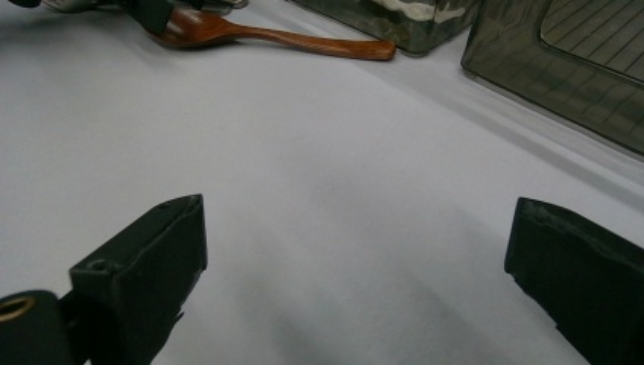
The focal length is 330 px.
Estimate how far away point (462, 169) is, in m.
0.15
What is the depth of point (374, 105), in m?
0.18
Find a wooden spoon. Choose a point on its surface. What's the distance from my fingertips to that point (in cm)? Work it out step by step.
Where the fingertips would meet: pixel (348, 201), depth ≈ 11.2 cm
Wooden spoon: pixel (195, 28), depth ≈ 22.5 cm
Forward = object depth − fingertip depth = 22.5 − 11.2 = 11.3 cm
Right of the fingertips ≈ -9.6 cm
Down from the fingertips ≈ -11.2 cm
Total distance = √(forward² + right² + down²) = √(11.3² + (-9.6)² + (-11.2)²) = 18.6 cm
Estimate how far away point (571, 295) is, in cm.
6.7
